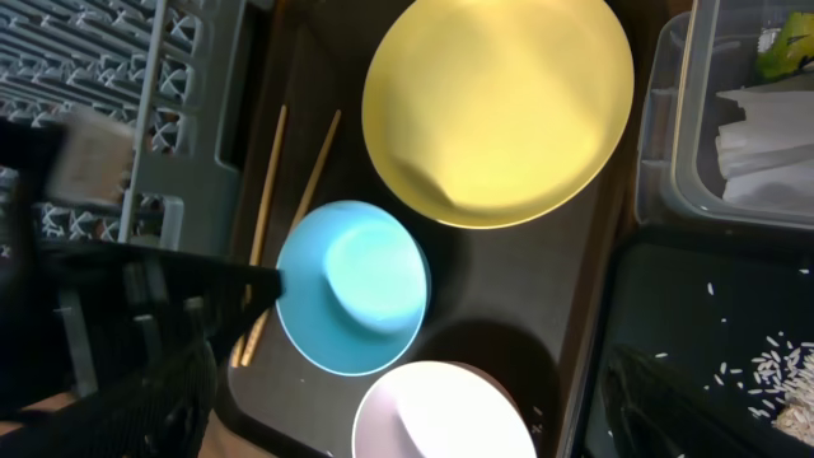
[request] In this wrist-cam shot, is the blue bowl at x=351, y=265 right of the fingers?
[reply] no
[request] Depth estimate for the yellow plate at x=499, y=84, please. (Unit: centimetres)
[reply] 30
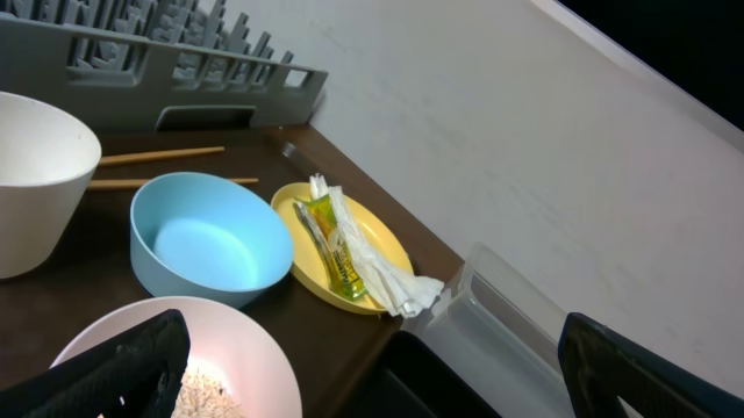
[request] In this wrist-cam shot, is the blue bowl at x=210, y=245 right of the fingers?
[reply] no
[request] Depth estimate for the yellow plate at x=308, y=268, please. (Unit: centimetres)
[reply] 37
